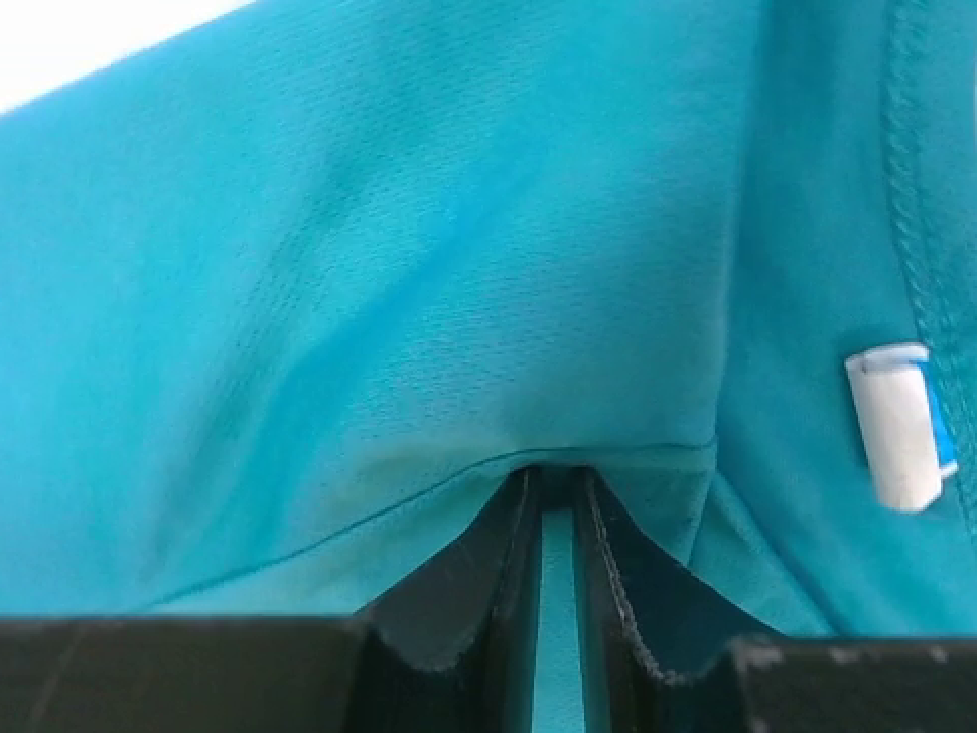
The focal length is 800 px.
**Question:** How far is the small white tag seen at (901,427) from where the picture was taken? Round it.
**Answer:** 12 cm.

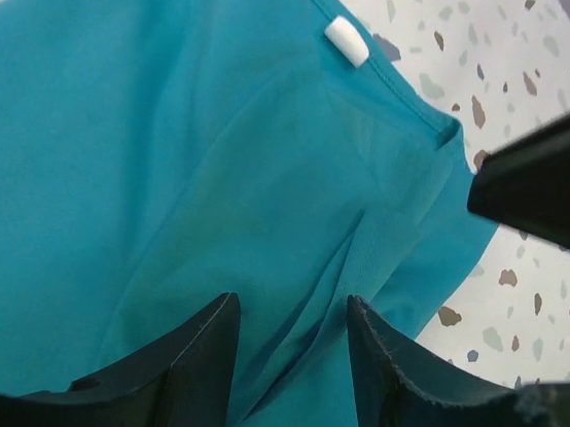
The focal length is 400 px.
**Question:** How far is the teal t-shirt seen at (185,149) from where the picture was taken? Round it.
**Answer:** 15 cm.

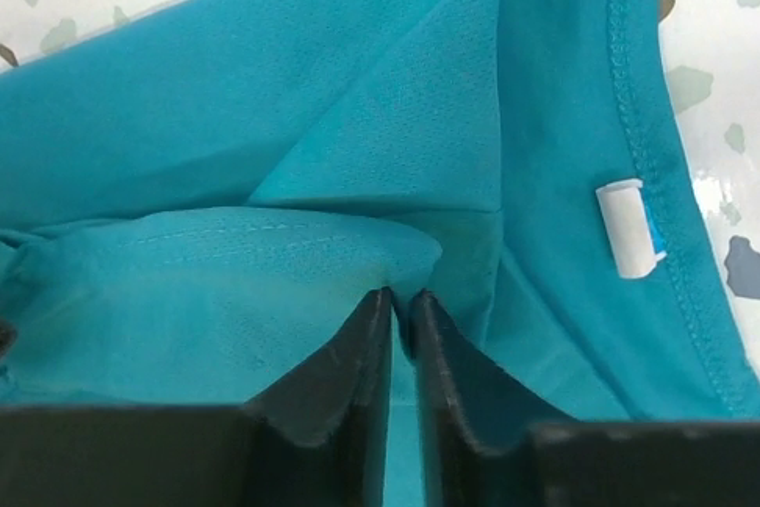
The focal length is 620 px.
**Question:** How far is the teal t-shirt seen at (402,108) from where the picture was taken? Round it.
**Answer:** 15 cm.

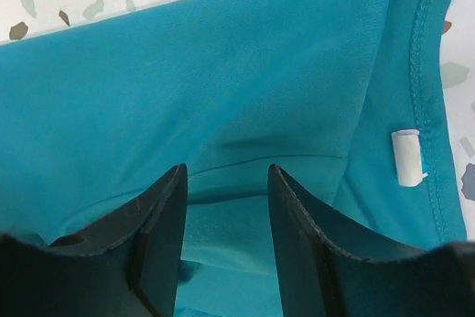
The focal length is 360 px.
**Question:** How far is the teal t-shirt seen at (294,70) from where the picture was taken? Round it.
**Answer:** 15 cm.

